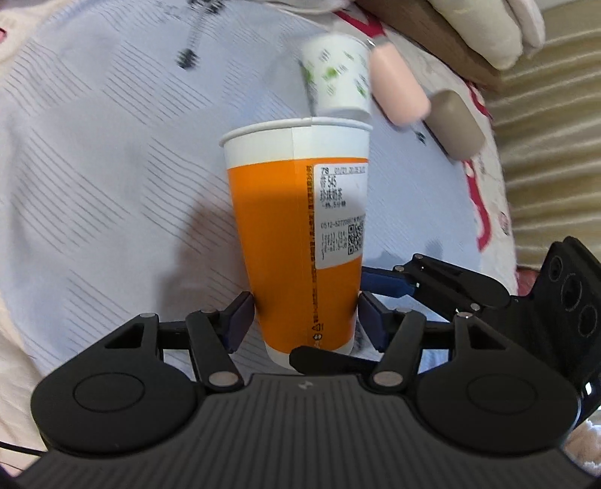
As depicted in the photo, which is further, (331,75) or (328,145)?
(331,75)

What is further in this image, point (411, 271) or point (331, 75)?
point (331, 75)

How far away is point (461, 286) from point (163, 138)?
0.750ft

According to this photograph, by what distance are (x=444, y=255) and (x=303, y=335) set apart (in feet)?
1.049

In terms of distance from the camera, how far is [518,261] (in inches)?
31.77

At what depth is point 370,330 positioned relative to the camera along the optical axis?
0.374 feet

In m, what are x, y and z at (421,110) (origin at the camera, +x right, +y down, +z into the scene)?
(0.141, -0.146, 0.291)

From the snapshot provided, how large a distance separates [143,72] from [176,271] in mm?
154

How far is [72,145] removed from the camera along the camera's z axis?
13.2cm

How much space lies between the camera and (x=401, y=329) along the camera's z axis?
8.4 cm

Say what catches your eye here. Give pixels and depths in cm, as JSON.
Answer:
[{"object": "taupe cylinder", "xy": [455, 124], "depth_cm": 35.5}, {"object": "pale blue striped sheet", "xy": [105, 158], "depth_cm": 14.6}, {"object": "pink bottle", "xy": [397, 87], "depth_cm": 27.6}, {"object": "orange paper cup", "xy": [300, 233], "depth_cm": 10.6}]

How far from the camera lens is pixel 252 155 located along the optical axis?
0.100m

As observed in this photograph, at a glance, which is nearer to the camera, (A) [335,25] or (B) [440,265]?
(B) [440,265]

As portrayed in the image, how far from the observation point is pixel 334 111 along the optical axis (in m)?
0.223

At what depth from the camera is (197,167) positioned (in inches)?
7.21

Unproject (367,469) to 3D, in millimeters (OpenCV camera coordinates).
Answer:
(11, 41, 35)

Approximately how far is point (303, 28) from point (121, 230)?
29.5cm

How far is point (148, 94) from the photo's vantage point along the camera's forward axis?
0.166 m
